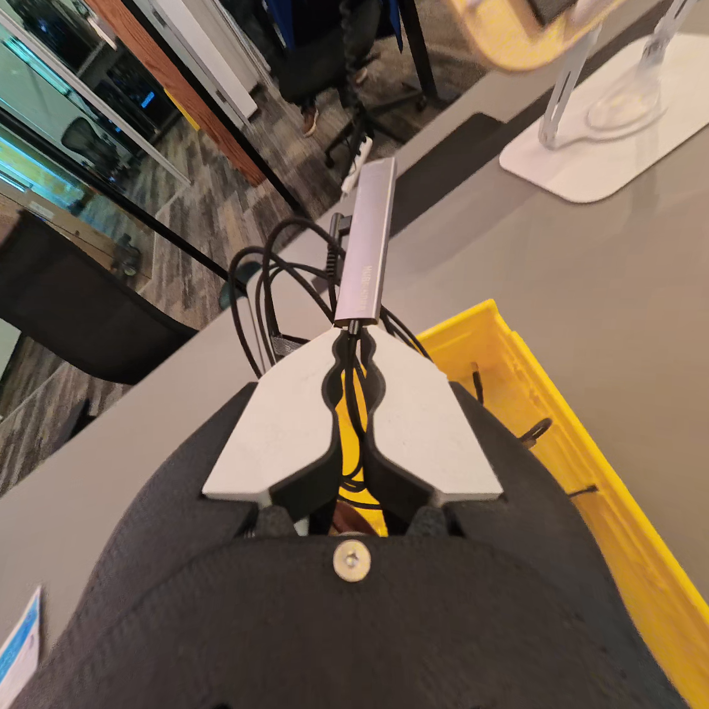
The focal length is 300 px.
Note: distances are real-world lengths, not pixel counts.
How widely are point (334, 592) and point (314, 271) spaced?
10.02 inches

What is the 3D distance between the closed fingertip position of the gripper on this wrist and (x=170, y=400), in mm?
629

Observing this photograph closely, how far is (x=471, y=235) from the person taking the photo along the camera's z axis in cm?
40.2

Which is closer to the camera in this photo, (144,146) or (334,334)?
(334,334)

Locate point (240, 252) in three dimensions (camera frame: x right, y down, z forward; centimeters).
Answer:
(-8.1, -7.3, 21.2)

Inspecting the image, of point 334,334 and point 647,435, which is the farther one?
point 647,435

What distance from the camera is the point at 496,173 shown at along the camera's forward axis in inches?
16.60

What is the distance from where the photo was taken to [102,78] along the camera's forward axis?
14.296 feet

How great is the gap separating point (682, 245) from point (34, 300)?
1.293 meters

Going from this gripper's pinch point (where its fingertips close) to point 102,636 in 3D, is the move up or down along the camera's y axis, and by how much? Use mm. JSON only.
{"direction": "down", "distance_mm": 52}

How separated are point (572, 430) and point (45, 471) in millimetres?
1183

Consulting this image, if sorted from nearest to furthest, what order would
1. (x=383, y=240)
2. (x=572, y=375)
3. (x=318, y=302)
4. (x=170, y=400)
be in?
(x=383, y=240), (x=318, y=302), (x=572, y=375), (x=170, y=400)

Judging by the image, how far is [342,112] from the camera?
7.416 ft

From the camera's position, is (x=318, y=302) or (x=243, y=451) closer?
(x=243, y=451)

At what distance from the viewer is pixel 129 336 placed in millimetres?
876

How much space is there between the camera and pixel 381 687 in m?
0.037

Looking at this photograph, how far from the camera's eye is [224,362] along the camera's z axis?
0.580 metres

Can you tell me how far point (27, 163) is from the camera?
3.690 metres

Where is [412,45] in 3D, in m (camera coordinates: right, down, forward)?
(0.314, -1.664, 1.604)

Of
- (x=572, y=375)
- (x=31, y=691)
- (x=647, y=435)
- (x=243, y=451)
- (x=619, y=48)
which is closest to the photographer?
(x=31, y=691)

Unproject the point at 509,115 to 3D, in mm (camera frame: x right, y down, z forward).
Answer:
(234, -362, 450)

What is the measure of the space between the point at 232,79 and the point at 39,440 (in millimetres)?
3865

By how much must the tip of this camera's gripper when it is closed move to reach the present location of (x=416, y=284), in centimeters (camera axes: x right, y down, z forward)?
(8.7, -8.8, 27.3)

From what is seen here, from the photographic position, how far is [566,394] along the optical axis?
0.917 feet

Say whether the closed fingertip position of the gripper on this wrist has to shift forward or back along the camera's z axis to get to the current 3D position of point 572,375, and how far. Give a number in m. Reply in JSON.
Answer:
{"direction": "forward", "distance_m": 0.140}

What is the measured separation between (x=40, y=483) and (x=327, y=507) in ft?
3.200

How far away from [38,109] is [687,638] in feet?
21.624
